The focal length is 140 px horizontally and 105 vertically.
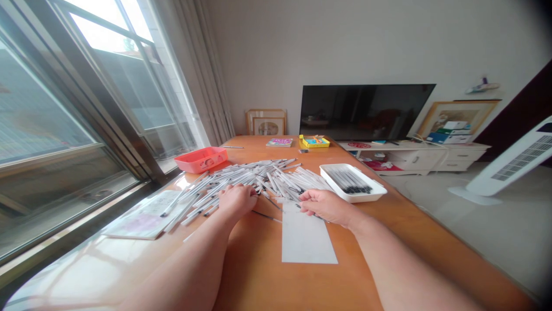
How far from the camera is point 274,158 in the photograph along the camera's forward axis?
73.6cm

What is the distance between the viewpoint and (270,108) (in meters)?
1.739

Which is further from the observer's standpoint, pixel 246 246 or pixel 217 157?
pixel 217 157

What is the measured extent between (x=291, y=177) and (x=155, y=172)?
95.4cm

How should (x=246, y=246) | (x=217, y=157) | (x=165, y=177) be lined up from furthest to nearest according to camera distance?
(x=165, y=177), (x=217, y=157), (x=246, y=246)

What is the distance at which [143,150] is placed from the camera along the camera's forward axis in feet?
2.795

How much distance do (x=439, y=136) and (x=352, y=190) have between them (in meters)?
2.371

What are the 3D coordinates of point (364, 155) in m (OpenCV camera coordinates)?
(1.220, 0.000, 1.887)

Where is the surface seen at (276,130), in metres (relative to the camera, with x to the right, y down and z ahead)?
(0.004, -0.406, 1.727)

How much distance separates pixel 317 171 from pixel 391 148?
1625mm

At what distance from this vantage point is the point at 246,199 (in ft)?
1.105

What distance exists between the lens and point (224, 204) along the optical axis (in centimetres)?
31.6

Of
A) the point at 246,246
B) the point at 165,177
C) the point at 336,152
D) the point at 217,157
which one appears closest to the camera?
the point at 246,246

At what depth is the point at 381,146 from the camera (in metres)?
1.674

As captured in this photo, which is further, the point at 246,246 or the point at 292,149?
the point at 292,149

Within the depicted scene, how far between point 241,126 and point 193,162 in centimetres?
136.5

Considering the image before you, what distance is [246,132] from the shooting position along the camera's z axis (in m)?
1.796

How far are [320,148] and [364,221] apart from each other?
27.02 inches

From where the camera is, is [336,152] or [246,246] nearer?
[246,246]

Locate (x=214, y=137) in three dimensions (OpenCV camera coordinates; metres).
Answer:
(-0.542, -0.214, 1.257)

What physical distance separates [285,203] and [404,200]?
35.1 cm

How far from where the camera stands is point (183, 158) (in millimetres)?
651

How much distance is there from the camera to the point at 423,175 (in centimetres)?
178.2
